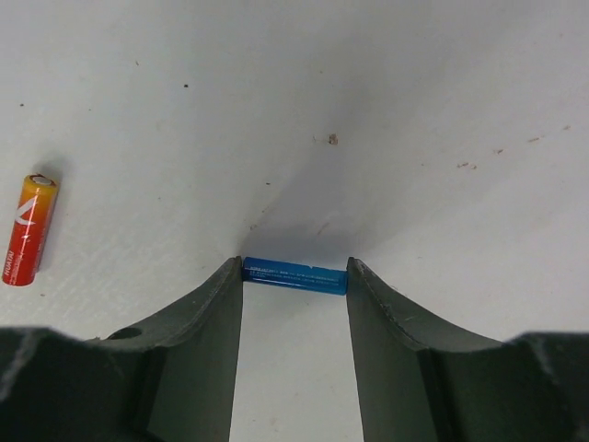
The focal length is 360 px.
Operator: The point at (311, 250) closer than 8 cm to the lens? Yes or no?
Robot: No
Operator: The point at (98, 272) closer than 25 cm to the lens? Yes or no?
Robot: Yes
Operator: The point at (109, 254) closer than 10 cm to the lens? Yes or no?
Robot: No
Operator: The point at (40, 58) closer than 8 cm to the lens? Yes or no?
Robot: No
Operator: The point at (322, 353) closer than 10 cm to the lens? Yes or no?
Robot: No
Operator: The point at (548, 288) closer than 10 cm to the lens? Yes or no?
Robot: No
